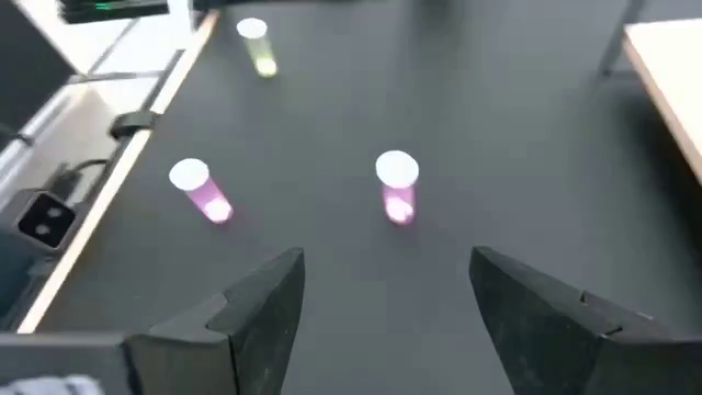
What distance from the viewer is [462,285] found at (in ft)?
0.85

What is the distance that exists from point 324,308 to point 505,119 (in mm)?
247

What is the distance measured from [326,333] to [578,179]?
0.786 ft

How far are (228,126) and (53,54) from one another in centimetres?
235.1

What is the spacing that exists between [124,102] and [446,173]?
2.18m

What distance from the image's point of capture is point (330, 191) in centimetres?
32.6

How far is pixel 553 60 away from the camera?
0.38 m

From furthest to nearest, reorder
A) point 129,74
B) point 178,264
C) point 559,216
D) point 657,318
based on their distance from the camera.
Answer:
point 129,74 > point 178,264 > point 559,216 > point 657,318

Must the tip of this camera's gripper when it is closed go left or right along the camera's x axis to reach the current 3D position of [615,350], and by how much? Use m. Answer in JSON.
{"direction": "right", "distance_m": 0.030}

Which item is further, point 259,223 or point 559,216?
point 259,223

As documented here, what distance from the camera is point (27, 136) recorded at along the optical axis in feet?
6.00

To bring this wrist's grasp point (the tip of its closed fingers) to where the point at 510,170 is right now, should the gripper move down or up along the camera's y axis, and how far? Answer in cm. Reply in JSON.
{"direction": "up", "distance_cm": 4.3}

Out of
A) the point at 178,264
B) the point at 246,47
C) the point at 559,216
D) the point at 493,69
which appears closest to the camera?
the point at 559,216

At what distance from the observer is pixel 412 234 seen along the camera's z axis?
0.946 ft

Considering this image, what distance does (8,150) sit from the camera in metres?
1.76

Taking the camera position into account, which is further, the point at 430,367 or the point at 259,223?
the point at 259,223

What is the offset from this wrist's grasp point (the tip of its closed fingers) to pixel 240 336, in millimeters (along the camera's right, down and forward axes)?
(-30, 5, -48)

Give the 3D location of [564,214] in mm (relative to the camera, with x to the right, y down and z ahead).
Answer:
(167, 12, 278)

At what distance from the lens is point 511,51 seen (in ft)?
1.32

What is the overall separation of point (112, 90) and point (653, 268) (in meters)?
2.50

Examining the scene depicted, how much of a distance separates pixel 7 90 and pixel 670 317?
2537 mm

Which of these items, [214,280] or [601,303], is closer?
[601,303]

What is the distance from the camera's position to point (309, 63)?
17.47 inches

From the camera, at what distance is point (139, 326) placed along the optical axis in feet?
0.90

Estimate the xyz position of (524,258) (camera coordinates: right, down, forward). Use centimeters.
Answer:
(12.8, 4.4, 26.3)

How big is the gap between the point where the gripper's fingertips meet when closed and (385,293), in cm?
16.3

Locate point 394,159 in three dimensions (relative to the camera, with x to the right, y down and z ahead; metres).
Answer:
(0.030, -0.028, 0.256)
